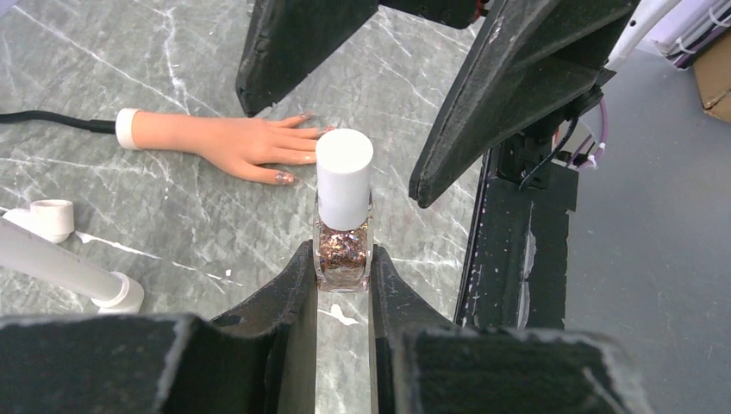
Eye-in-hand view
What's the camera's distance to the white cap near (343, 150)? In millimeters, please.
98 mm
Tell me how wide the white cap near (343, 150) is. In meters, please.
0.014 m
